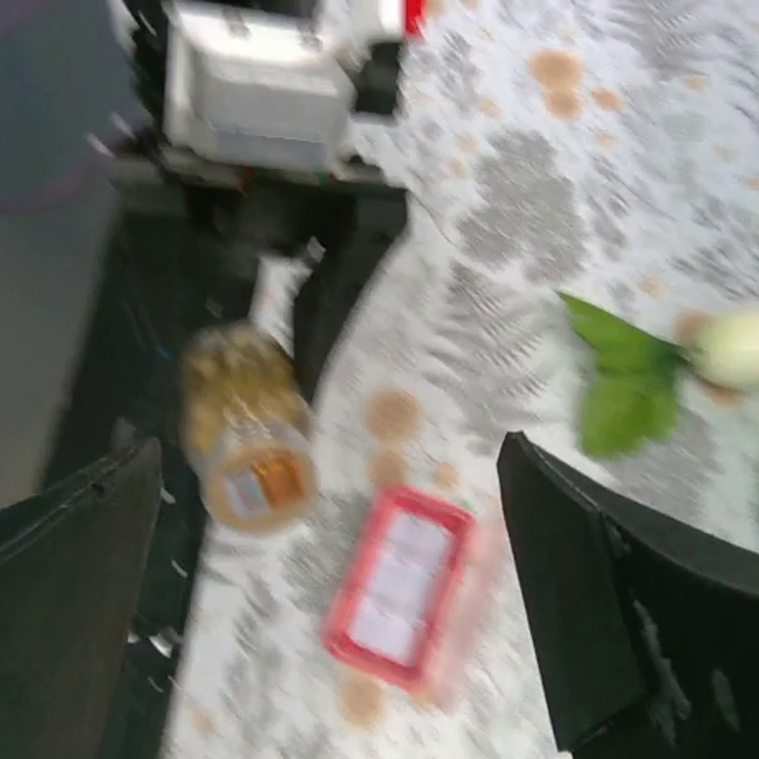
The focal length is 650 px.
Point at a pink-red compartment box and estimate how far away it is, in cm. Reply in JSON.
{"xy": [396, 501], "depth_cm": 43.8}
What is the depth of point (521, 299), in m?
0.499
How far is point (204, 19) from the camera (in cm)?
17.3
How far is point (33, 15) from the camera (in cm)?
65.3
